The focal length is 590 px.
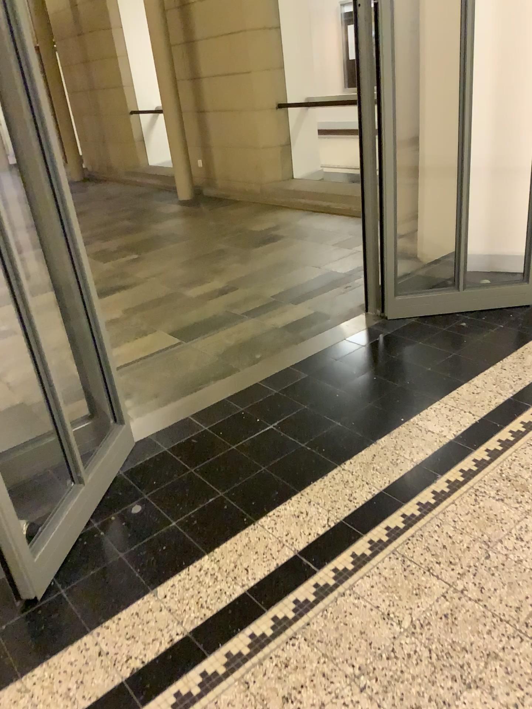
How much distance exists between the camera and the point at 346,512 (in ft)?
6.51

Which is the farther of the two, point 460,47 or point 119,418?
point 460,47

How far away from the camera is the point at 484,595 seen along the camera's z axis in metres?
1.62

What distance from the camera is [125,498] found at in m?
2.16

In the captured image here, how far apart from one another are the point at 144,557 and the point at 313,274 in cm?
270

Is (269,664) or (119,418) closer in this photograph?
(269,664)

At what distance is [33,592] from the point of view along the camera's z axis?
1.78 meters

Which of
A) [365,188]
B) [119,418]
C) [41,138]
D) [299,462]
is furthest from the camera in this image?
[365,188]

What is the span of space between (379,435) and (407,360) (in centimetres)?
63

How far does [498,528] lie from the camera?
1828mm

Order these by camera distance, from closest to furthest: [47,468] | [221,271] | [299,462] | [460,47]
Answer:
[47,468] < [299,462] < [460,47] < [221,271]

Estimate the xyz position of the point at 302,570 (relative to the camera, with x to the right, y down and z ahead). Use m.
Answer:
(0.11, 0.67, 1.78)

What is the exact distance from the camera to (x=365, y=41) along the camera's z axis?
2824 millimetres

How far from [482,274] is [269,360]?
4.99 feet

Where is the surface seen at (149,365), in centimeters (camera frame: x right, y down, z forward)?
(-61, 10, 313)

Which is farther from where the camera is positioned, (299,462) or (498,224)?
(498,224)

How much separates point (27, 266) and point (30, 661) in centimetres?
110

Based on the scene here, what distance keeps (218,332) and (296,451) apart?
4.21 feet

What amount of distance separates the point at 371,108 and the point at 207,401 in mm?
1654

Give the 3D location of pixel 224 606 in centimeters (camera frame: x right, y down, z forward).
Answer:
(-12, 74, 169)

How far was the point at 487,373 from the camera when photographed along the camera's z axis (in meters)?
2.65

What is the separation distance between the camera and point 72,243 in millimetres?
2172

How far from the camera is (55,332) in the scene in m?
1.96
